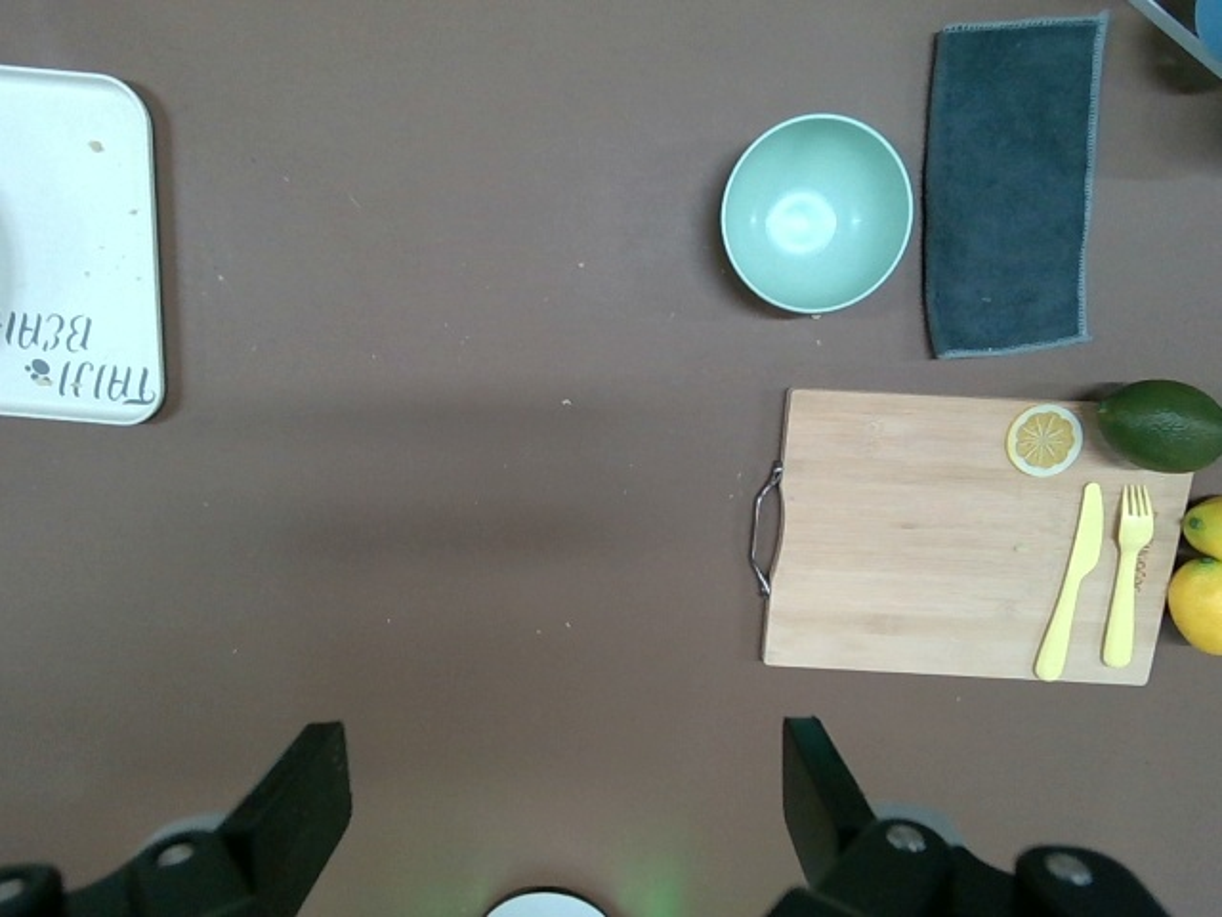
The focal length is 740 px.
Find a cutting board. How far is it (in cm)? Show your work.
Location: (923, 553)
Endpoints: (782, 526), (1174, 547)
Span in pixels = √((1174 - 782)² + (547 - 526)²) = 393 px
Actual span ≈ 32.3 cm
Depth = focal length · actual span / span in pixels = 740 · 32.3 / 393 = 60.8 cm
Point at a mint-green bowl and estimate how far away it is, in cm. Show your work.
Location: (816, 205)
Endpoints: (747, 283), (886, 144)
Span in pixels = √((886 - 747)² + (283 - 144)²) = 197 px
Actual span ≈ 13.3 cm
Depth = focal length · actual span / span in pixels = 740 · 13.3 / 197 = 50.0 cm
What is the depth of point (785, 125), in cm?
51.0
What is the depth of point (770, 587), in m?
0.62
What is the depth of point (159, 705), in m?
0.67
